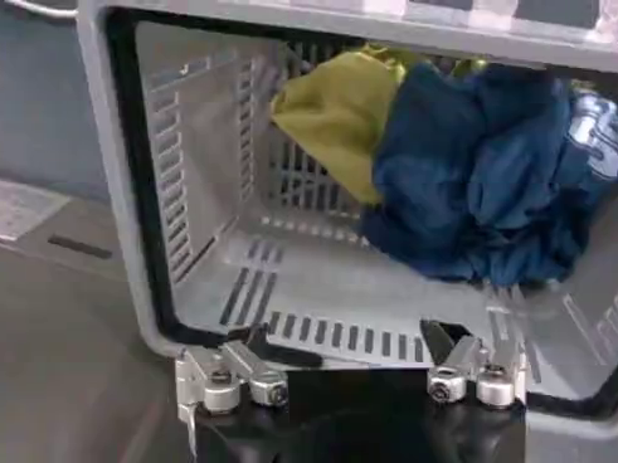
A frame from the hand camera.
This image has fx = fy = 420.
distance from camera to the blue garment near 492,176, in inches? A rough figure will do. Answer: 18 in
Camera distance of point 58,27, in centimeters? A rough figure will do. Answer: 70 cm
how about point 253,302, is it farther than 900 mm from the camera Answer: no
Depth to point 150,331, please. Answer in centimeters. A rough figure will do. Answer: 45 cm
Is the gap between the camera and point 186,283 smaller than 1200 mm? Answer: yes
